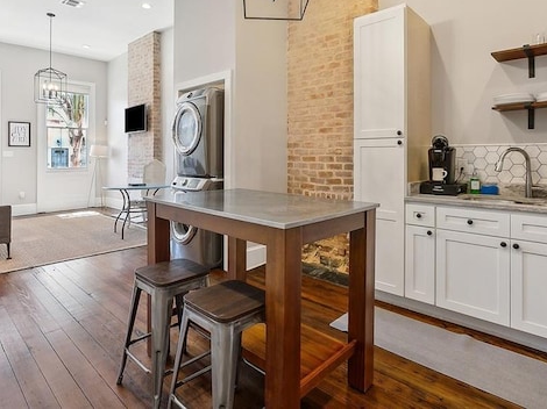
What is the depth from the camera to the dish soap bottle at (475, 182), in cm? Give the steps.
Edges: (474, 167), (474, 194)
Real size parallel to the image plane ~ 22.2 cm
Size in pixels = 194 - 167 = 27 px
Focal length ~ 340 px
Depth = focal length * real size / size in pixels = 340 * 22.2 / 27 = 279.6 cm
